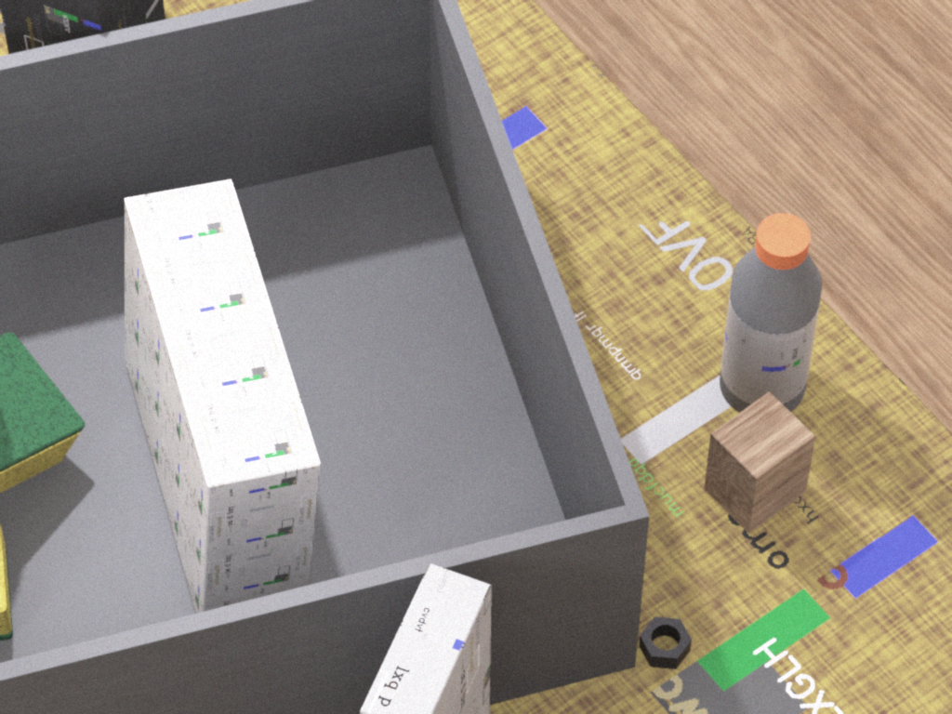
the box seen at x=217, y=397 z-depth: 1.78 m
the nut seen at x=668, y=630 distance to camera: 1.89 m
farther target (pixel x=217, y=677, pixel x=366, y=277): pixel x=366, y=277
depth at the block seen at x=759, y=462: 1.88 m
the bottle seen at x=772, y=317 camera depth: 1.88 m
